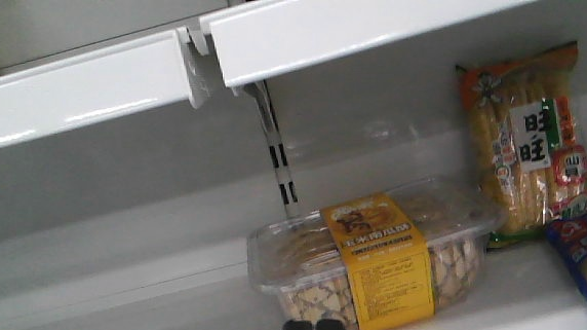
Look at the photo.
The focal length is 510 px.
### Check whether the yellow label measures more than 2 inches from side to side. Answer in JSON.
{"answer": true}

